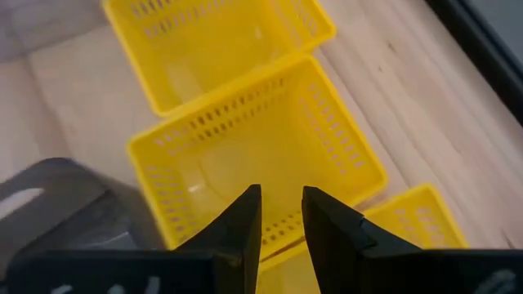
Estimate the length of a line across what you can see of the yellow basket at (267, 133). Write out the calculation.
Real size ≈ 14.8 cm
Edges: (158, 224), (346, 110)
Size in pixels = √((346 - 158)² + (224 - 110)²) = 220 px
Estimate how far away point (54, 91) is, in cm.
24.5
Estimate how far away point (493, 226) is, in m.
0.227
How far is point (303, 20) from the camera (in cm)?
22.9
